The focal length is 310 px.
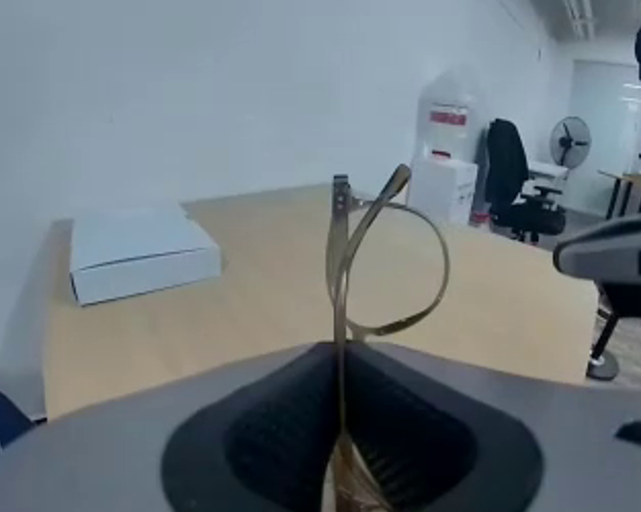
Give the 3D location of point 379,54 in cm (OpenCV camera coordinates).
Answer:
(26.8, -89.4, 116.6)

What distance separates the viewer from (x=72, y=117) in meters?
0.609

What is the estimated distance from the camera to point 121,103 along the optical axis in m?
0.673

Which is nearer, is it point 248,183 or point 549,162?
point 248,183

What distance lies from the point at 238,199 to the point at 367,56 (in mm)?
837

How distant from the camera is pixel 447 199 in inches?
60.49

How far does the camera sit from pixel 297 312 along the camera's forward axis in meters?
0.482

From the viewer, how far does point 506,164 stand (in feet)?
6.610

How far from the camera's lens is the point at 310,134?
1115 millimetres

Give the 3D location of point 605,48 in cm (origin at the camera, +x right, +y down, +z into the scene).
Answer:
(408.4, -269.7, 270.3)

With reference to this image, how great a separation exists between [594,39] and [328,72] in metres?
4.802

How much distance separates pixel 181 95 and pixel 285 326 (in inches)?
28.66

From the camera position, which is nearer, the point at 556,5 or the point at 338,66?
the point at 338,66

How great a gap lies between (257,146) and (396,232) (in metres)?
0.560

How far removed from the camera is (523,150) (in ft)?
6.868

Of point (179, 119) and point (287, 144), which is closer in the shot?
point (179, 119)

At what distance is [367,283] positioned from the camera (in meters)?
0.571

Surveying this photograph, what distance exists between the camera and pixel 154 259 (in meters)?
0.466

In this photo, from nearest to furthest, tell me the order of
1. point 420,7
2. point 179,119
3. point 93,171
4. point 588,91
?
point 93,171, point 179,119, point 420,7, point 588,91

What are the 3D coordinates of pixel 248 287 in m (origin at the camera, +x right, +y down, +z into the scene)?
(-0.122, 0.056, 0.532)

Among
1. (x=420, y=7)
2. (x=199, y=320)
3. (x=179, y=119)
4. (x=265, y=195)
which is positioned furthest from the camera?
(x=420, y=7)

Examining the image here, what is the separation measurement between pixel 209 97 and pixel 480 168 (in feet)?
7.082

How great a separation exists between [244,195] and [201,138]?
24.0cm
